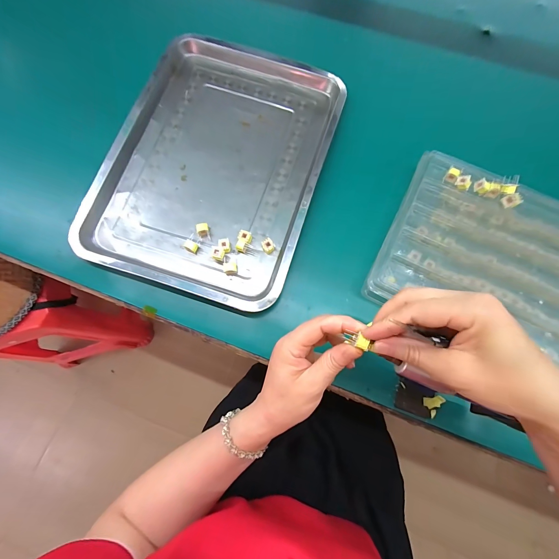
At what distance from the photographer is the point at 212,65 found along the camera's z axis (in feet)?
1.458

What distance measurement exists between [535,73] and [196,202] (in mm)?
611

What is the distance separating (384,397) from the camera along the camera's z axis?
1.085ft

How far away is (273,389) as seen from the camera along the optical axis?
25.1cm

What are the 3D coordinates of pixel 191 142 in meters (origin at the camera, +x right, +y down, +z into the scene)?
(-0.135, -0.208, 0.419)

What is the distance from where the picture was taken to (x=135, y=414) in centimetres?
93.5

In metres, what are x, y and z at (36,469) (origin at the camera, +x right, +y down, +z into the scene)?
(-0.826, 0.648, 0.934)

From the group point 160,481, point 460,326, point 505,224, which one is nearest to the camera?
point 460,326

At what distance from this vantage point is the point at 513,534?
798mm

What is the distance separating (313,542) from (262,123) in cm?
50.7

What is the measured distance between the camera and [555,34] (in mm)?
459

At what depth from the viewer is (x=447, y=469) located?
97.1 centimetres

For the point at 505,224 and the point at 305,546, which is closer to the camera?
the point at 305,546

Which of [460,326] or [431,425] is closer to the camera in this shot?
[460,326]

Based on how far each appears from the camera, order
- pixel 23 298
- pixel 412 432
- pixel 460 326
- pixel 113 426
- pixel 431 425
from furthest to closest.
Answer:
1. pixel 412 432
2. pixel 113 426
3. pixel 23 298
4. pixel 431 425
5. pixel 460 326

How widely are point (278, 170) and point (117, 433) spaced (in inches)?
40.78

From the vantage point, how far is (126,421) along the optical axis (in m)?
0.936

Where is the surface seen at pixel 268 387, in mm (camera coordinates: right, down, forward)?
(-10, 101, 256)

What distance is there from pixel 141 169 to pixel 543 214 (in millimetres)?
549

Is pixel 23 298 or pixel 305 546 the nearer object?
pixel 305 546

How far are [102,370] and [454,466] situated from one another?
1.294 m

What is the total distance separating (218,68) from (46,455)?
50.03 inches

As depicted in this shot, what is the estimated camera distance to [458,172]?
349 mm
